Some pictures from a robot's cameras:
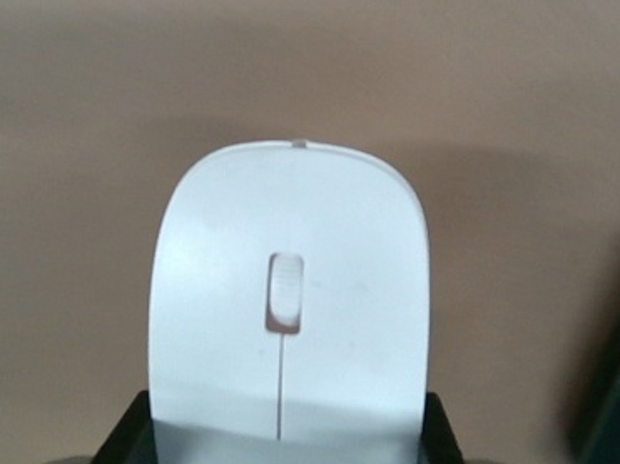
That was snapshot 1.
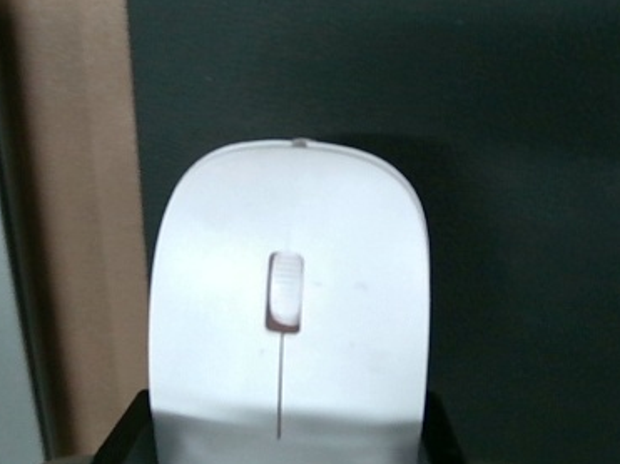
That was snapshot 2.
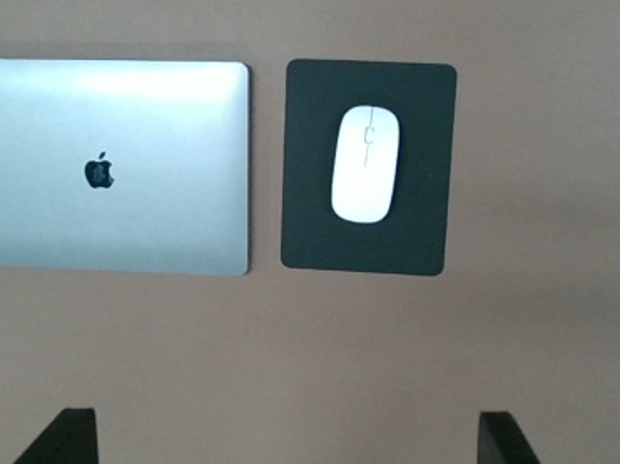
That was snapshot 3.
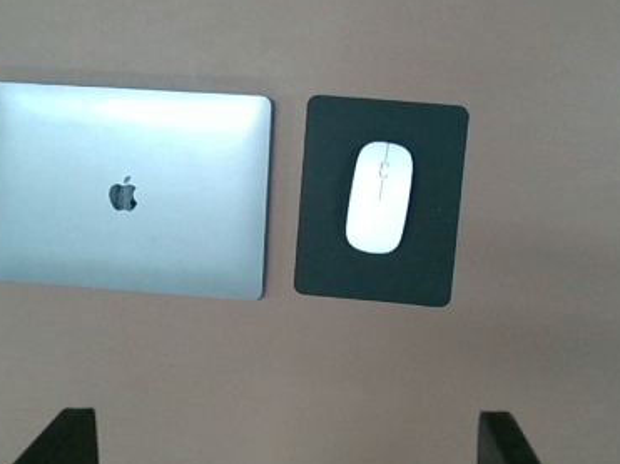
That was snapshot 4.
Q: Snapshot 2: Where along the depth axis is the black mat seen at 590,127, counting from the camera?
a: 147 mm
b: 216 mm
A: a
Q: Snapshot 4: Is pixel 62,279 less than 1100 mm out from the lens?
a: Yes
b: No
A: a
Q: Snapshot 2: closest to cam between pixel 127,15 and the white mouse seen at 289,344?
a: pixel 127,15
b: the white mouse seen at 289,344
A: b
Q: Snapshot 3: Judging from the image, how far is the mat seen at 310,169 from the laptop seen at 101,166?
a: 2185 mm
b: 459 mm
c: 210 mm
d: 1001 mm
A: c
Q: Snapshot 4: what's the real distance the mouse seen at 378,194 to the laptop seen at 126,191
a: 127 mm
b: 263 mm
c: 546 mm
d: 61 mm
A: b
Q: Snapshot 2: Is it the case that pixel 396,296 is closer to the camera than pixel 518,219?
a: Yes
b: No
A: a
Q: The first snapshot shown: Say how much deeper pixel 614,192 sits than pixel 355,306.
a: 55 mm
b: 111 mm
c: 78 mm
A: a
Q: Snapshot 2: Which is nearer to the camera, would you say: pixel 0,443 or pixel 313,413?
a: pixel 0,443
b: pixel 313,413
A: b
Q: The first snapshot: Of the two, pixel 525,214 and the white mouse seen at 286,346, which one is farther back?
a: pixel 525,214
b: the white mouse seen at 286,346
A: a
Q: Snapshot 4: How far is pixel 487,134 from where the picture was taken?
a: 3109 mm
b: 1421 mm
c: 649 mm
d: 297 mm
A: c
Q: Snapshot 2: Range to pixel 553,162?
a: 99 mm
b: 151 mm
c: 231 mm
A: b
